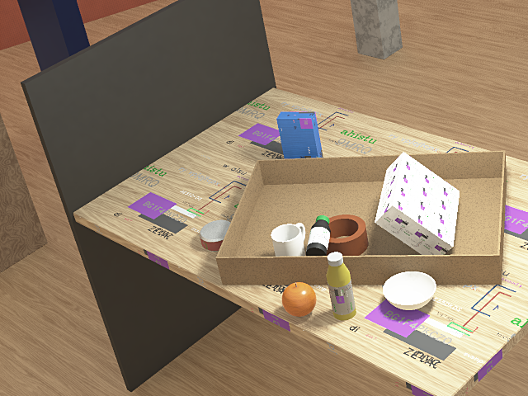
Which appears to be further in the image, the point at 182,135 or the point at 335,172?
the point at 182,135

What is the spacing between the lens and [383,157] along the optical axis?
2408 millimetres

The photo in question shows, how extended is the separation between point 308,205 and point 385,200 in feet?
1.036

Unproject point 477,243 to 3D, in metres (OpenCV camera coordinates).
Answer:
(0.461, 0.099, 2.173)

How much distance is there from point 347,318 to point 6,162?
71.10 inches

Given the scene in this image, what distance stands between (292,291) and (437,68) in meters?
2.451

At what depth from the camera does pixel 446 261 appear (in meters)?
2.047

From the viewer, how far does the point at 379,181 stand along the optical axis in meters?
2.449

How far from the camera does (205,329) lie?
307.3cm

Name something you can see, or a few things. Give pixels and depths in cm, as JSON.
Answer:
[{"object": "bowl", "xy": [409, 289], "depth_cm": 207.9}]

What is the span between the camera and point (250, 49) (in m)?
2.877

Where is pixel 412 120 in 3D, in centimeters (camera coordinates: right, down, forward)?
(58.1, -30.3, 394.8)

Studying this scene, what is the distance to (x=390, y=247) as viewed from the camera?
2.220 metres

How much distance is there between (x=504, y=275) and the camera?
207.1 centimetres

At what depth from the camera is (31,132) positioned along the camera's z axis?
447.6 cm

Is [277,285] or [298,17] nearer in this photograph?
[277,285]

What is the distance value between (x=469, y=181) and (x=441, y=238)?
32.6cm

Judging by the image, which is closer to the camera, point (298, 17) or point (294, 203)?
point (294, 203)
